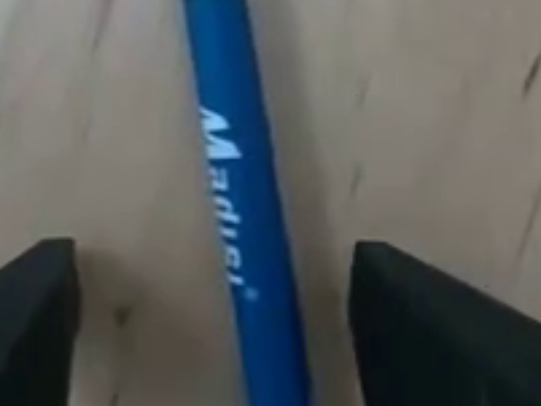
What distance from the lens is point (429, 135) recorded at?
11.2 centimetres

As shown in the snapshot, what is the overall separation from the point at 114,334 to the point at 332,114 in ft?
0.124

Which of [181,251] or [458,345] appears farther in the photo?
[181,251]

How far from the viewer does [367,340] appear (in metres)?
0.103

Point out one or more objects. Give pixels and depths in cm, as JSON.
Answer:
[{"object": "blue crayon", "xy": [251, 248], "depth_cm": 10.1}]

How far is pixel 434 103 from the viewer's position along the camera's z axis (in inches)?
4.39

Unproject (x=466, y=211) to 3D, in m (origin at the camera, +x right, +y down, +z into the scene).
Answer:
(0.024, 0.001, 0.113)

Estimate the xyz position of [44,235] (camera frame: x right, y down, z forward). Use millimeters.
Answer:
(-27, 4, 102)

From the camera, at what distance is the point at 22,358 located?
0.250 ft

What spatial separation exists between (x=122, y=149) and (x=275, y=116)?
0.063 feet

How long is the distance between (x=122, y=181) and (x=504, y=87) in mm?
49

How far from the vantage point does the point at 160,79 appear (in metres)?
0.104

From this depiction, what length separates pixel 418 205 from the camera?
0.112 meters

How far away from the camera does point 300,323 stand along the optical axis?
0.346 ft

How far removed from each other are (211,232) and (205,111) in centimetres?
1.6

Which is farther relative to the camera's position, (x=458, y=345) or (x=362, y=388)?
(x=362, y=388)

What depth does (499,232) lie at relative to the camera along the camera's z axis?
11.4cm
